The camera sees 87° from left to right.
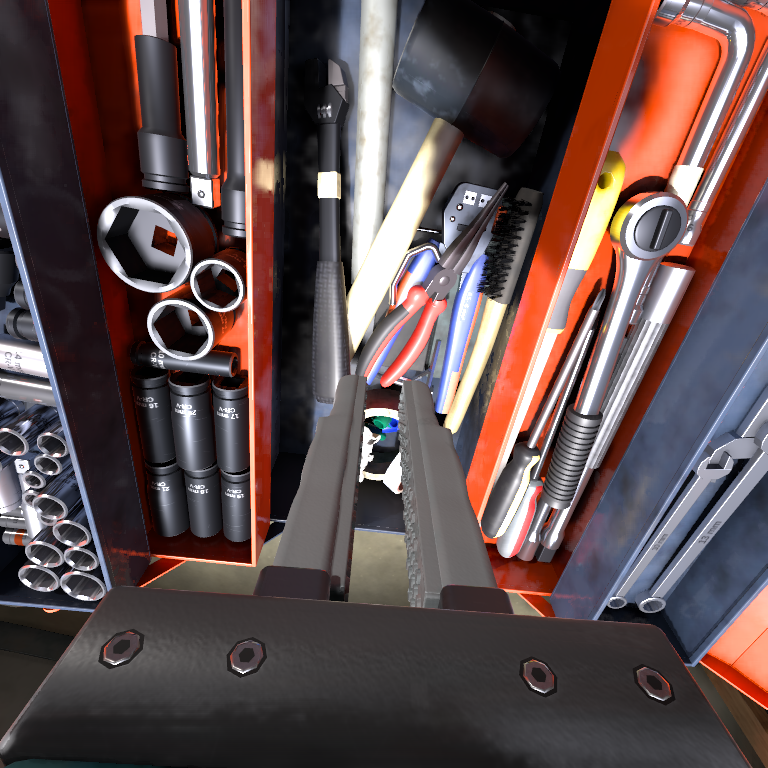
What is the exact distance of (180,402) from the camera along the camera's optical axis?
272 mm

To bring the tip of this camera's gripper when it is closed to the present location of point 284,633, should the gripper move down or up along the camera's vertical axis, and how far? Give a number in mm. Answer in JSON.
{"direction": "down", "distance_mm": 28}

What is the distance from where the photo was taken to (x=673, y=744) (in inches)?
1.82

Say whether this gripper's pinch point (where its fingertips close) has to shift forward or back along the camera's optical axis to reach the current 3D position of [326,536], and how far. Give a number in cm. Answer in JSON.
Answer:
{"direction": "back", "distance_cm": 8.6}

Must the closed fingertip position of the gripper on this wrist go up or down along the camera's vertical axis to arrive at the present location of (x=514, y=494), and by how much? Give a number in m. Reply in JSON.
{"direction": "down", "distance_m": 0.079}

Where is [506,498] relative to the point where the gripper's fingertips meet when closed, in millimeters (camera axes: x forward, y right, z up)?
(144, 95, -83)

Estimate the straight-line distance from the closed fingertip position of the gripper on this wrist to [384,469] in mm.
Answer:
261

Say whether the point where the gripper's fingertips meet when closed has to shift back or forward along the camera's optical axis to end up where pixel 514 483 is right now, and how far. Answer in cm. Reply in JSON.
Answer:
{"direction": "forward", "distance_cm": 13.7}

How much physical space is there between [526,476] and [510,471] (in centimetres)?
1.2

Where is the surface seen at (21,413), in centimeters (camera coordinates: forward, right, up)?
(23.6, -21.1, -1.7)

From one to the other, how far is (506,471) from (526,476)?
0.58 inches

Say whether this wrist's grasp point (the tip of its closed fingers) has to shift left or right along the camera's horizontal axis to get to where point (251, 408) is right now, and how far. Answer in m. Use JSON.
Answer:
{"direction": "left", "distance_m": 0.083}

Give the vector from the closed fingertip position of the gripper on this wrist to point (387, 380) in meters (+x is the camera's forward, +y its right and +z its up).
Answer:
(0.201, 0.004, 0.008)

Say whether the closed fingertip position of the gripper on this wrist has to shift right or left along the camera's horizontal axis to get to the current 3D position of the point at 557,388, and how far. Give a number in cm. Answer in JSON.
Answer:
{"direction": "right", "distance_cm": 11.8}

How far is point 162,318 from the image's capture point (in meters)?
0.241

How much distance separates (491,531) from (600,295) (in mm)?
197

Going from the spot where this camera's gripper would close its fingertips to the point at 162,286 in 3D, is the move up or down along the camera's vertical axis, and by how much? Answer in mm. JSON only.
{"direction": "up", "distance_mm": 59}

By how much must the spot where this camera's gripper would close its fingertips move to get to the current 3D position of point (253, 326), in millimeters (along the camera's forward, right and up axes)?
(62, -74, 38)

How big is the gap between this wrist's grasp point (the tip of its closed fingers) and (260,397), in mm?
129

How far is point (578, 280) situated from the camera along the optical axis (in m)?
0.240
